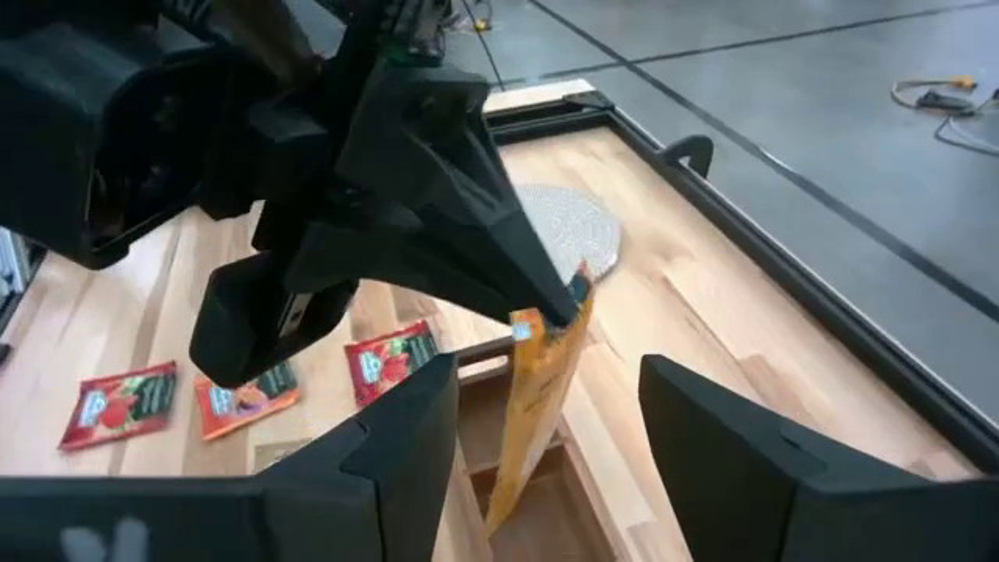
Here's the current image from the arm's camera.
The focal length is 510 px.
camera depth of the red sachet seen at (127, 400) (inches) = 16.2
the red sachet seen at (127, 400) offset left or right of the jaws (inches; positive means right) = -12.5
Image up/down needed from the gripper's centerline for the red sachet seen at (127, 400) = down
